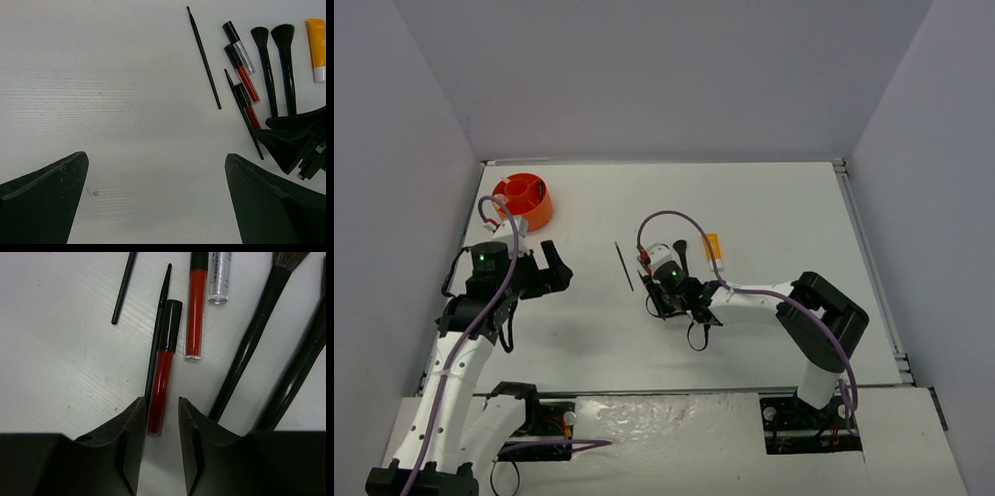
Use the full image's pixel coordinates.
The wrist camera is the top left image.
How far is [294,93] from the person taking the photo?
15.77 inches

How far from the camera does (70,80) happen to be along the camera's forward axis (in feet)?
0.981

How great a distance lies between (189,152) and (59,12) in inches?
9.97

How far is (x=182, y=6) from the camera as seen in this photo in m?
0.353

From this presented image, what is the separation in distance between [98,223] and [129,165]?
0.084m

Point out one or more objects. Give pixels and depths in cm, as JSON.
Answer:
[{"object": "orange-white tube", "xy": [320, 48], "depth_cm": 41.9}]

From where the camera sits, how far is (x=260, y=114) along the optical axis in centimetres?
38.9

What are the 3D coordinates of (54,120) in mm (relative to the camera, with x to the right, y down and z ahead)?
(-134, -1, 291)

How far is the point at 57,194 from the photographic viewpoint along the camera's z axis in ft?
0.355

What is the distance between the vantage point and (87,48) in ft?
1.009

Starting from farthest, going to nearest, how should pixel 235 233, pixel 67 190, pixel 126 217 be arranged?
pixel 235 233
pixel 126 217
pixel 67 190

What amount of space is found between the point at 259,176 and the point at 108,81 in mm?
254

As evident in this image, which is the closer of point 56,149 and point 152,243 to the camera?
point 56,149

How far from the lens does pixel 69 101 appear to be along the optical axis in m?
0.298

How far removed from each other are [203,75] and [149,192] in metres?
0.188

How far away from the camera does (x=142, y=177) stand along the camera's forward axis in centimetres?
32.1

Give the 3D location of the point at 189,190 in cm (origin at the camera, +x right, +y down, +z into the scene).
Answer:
(3.9, 10.1, 34.2)
